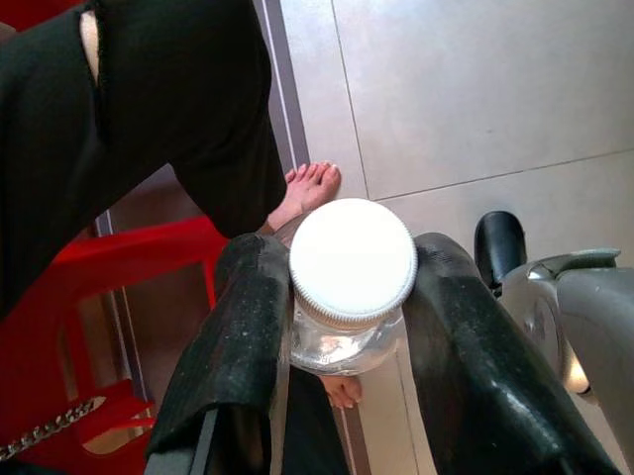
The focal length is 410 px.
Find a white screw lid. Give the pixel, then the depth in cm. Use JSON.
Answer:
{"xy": [353, 259], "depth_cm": 8.5}

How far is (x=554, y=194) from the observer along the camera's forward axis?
599 mm

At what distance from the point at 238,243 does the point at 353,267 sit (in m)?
0.028

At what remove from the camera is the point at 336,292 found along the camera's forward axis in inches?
3.24

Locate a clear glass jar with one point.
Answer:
(347,342)

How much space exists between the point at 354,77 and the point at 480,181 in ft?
0.871

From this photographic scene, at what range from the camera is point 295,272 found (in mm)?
85

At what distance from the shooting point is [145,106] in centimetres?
23.5

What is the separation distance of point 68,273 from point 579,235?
0.659 metres

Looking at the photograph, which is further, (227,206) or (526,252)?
(526,252)

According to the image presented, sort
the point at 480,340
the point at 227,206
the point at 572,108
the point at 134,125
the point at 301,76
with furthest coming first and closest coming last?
the point at 301,76, the point at 572,108, the point at 227,206, the point at 134,125, the point at 480,340

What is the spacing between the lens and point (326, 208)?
0.300ft

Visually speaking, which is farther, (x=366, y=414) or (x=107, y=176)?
(x=366, y=414)

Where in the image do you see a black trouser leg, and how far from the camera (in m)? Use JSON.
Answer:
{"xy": [168, 110], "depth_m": 0.245}

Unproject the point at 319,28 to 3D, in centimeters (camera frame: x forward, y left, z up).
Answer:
(67.7, 0.3, 34.8)

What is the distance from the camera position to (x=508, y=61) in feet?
1.975

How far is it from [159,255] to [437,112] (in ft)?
1.511

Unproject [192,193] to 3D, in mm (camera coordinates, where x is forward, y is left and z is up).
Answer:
(370, 118, 38)

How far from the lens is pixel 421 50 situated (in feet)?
2.076

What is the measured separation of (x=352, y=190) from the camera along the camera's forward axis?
26.77 inches
